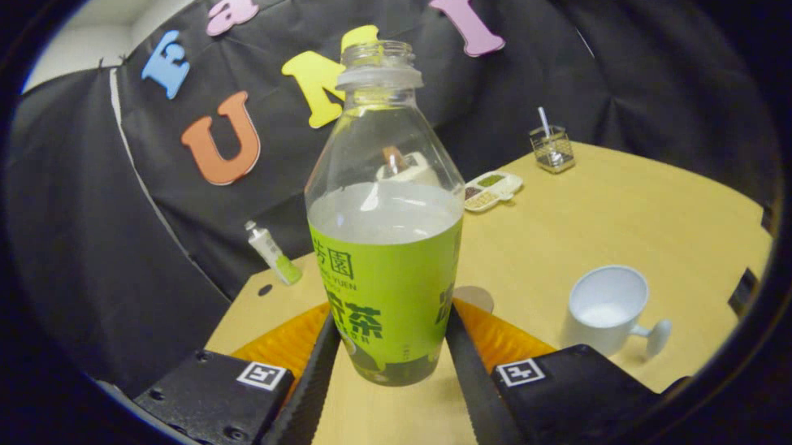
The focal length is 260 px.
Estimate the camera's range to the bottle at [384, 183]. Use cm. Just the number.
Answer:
8.2
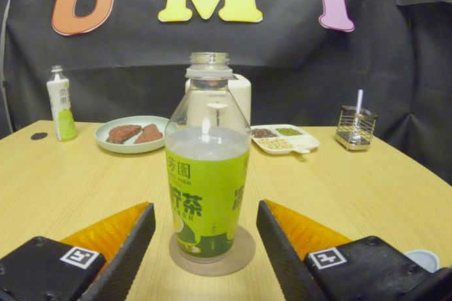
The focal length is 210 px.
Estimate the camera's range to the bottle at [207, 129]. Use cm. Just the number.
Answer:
13.4
